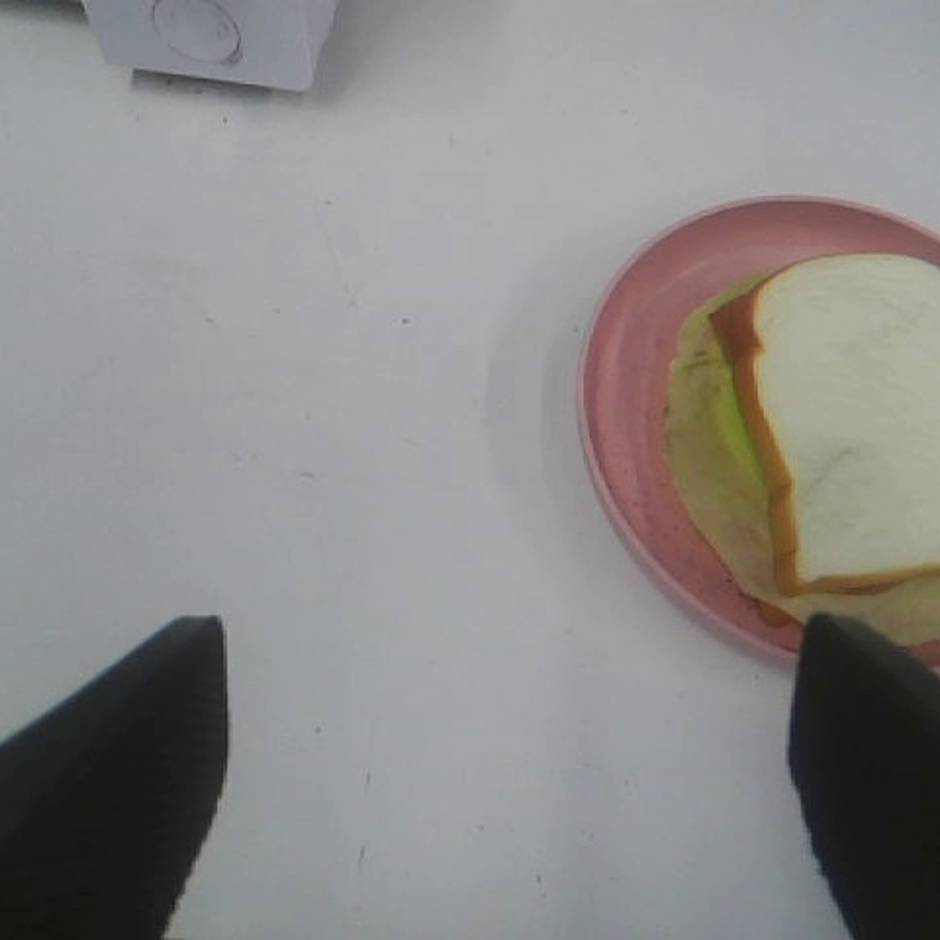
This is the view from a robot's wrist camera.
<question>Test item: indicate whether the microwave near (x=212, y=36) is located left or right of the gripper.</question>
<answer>left</answer>
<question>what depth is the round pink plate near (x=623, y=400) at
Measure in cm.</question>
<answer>roughly 40.3 cm</answer>
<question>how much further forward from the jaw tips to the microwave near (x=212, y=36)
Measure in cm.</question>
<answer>roughly 35.2 cm</answer>
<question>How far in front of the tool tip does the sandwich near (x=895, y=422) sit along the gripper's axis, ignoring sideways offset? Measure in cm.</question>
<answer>roughly 23.9 cm</answer>
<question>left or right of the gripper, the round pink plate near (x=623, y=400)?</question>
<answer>right</answer>
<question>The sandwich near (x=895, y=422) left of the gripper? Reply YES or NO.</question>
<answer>NO</answer>
